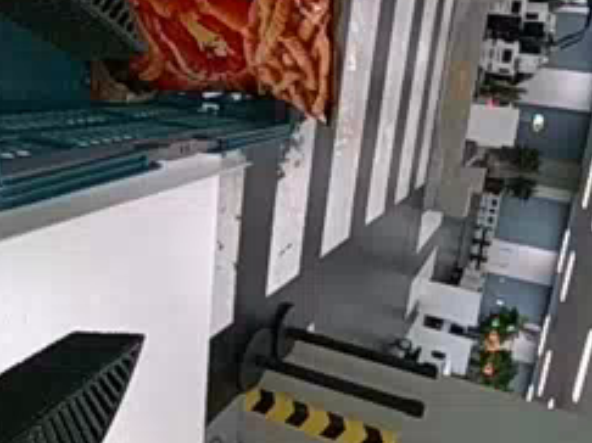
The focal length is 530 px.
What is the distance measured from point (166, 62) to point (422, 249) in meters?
7.234

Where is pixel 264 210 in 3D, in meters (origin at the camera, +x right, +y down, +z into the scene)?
(-0.145, -0.054, 2.529)

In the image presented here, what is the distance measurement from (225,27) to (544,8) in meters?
9.964

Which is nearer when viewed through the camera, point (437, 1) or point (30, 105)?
point (30, 105)

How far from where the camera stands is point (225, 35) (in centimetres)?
39.6

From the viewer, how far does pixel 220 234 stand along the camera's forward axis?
219.7 centimetres

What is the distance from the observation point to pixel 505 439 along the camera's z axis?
2608 millimetres

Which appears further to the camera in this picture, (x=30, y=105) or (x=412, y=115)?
(x=412, y=115)

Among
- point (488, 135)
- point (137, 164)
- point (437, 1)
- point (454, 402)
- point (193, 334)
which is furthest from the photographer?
point (488, 135)

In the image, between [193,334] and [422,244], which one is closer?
[193,334]

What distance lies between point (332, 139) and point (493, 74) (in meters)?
7.299

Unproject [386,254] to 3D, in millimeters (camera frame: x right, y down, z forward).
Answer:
(894, 321, 5190)

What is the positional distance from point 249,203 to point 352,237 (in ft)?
5.675

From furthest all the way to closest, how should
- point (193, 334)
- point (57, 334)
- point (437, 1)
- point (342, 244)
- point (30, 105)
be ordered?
point (437, 1)
point (342, 244)
point (193, 334)
point (57, 334)
point (30, 105)

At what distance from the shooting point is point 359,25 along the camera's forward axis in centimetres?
314.1

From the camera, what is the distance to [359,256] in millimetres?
4297

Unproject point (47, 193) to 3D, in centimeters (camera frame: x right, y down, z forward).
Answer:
(-11.0, -1.3, 24.3)

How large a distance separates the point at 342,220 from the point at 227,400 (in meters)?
1.510

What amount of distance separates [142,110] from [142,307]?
225mm

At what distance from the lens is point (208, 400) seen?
2.434 meters

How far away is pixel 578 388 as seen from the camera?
8.093m

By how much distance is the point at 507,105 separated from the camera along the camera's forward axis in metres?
8.936

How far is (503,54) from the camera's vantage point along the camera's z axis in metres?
8.217
